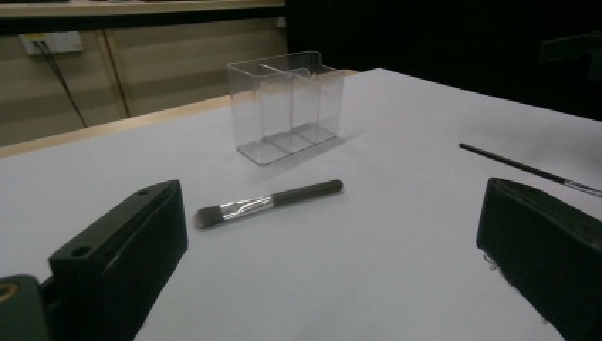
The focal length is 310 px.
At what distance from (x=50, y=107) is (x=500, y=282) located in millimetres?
1520

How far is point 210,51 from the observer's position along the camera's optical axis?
60.69 inches

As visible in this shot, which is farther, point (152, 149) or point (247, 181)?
point (152, 149)

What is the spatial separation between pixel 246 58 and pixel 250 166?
149.5cm

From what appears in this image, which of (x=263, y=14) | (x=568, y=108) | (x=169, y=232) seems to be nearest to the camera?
(x=169, y=232)

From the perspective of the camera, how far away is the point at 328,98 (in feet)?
1.203

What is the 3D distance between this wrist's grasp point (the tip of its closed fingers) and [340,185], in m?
0.193

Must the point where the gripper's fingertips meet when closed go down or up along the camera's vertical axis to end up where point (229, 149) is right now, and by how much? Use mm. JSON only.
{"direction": "up", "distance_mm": 33}

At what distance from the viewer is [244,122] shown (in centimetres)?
33.7

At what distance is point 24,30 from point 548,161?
118.0cm

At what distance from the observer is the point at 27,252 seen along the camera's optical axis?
234 mm

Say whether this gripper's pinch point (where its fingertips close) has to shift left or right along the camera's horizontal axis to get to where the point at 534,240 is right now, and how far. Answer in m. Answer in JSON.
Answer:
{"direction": "right", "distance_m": 0.043}

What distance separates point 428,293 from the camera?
0.692ft

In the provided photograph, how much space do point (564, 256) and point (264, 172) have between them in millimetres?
288

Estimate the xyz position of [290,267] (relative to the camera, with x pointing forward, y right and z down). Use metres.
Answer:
(0.227, -0.008, 0.071)

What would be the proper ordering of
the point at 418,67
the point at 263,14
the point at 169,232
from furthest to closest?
the point at 263,14 → the point at 418,67 → the point at 169,232

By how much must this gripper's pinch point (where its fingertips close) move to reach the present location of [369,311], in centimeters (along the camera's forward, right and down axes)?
(8.5, 3.5, 8.4)

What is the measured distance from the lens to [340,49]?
4.739 ft

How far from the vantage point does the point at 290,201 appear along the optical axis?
0.944ft

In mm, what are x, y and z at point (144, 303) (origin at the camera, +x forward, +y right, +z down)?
(68, -35, 29)

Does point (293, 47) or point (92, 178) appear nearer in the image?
point (92, 178)

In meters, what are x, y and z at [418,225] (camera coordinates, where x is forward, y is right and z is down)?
(0.269, 0.102, 0.047)

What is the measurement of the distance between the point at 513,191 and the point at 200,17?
4.061 ft

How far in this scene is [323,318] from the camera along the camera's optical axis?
0.635ft

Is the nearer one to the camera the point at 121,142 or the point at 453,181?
the point at 453,181

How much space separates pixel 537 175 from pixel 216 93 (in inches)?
61.40

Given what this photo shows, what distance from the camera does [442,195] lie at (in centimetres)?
30.7
